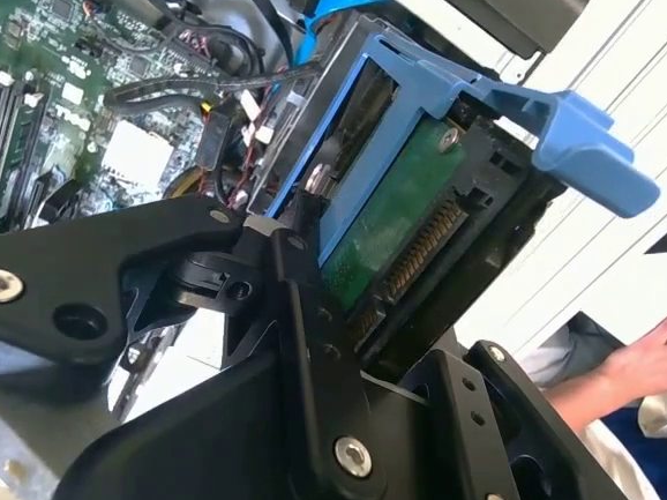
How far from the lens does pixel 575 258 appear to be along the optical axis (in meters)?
0.443

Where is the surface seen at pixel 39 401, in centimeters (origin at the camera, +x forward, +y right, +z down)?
(6.2, -4.1, 2.1)

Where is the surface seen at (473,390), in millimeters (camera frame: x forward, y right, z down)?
(98, 30, 30)

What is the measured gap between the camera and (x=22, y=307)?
0.063 metres

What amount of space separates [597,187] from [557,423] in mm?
56

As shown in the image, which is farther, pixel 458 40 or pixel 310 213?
pixel 458 40

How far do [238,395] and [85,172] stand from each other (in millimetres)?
363

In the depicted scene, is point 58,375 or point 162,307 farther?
point 162,307

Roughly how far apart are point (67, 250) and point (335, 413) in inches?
2.05

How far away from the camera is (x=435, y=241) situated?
101mm

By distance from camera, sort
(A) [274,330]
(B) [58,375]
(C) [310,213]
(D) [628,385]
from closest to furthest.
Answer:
1. (B) [58,375]
2. (A) [274,330]
3. (C) [310,213]
4. (D) [628,385]

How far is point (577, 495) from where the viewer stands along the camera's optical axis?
87mm

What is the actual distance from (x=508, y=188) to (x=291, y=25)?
0.660 feet

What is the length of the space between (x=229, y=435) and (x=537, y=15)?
193 mm

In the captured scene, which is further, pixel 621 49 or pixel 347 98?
pixel 621 49

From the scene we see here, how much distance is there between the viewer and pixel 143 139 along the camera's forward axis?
35.4 centimetres

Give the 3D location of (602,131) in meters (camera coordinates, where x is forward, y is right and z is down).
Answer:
(0.082, 0.048, -0.021)

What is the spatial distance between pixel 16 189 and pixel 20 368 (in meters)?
0.380

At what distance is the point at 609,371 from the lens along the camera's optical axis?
64.6 cm

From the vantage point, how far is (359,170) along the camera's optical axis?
0.138 m

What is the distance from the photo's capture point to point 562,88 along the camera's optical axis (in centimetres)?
35.7

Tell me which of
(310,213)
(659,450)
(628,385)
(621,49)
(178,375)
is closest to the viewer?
(310,213)

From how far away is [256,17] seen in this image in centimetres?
32.5
